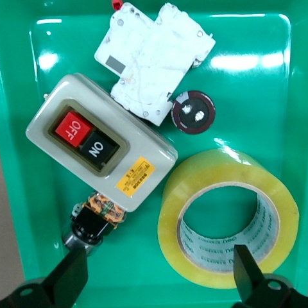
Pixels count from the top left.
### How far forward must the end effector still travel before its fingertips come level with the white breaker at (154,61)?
2.3 cm

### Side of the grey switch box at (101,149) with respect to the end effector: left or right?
left

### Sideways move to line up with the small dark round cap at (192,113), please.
right 2.1 cm

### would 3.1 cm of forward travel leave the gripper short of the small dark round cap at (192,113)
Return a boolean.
false

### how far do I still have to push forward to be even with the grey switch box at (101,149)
1.4 cm

